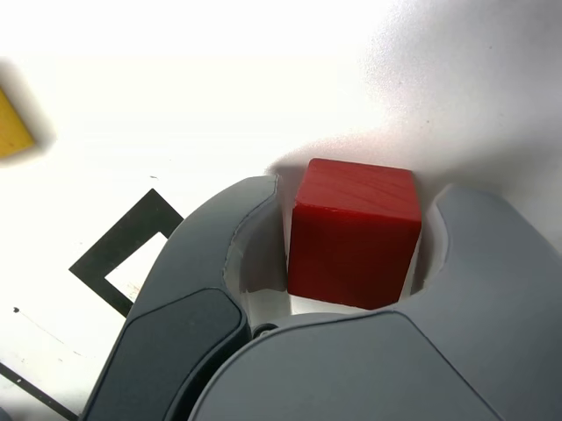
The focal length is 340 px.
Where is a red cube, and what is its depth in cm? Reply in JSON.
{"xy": [355, 236], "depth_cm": 11.1}
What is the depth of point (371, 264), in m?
0.114
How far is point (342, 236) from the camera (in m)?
0.112
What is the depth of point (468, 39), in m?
0.110
